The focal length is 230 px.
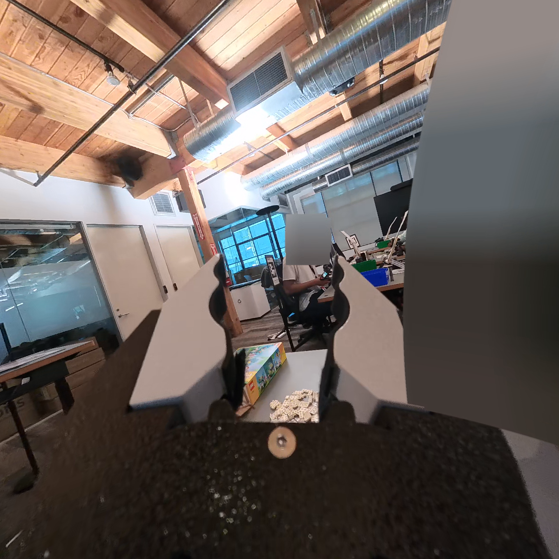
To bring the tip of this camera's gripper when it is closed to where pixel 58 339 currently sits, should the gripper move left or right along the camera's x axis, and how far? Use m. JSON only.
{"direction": "left", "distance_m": 2.863}

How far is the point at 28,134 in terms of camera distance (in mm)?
2940

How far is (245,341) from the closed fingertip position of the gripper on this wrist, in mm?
3615

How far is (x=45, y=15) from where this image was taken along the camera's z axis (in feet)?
6.16

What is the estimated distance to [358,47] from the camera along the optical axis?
206.5 centimetres

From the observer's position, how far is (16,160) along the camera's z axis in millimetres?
2926

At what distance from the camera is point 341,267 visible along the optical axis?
119 mm

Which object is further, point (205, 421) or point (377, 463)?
point (205, 421)

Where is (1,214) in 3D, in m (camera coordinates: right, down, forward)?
(-3.291, -0.770, 2.774)

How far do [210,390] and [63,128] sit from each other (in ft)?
14.63

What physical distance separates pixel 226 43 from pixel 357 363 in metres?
3.60

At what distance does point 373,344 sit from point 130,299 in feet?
15.11

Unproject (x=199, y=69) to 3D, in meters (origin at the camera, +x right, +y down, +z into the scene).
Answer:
(-0.843, -2.208, 2.465)

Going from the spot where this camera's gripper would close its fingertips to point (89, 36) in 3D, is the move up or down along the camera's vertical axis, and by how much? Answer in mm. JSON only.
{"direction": "up", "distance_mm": 2164}

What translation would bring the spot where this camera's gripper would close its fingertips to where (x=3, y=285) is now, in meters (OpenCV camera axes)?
(-3.204, 0.088, 2.569)

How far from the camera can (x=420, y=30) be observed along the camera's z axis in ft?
6.60

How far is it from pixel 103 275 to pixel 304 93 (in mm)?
3703

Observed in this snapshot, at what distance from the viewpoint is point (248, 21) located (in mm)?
2381

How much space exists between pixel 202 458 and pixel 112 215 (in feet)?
16.03

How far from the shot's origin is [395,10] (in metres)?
1.87

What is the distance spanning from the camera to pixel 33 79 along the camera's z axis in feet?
7.28

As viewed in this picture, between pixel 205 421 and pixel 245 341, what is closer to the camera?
pixel 205 421

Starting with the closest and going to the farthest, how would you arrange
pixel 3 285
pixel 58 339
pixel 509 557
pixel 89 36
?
pixel 509 557, pixel 89 36, pixel 3 285, pixel 58 339

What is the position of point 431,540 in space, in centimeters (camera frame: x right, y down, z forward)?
(2.5, 4.2, 3.8)

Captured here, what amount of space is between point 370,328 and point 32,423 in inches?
167.14

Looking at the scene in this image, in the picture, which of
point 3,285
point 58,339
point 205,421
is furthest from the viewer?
point 58,339

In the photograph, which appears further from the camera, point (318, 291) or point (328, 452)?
point (318, 291)
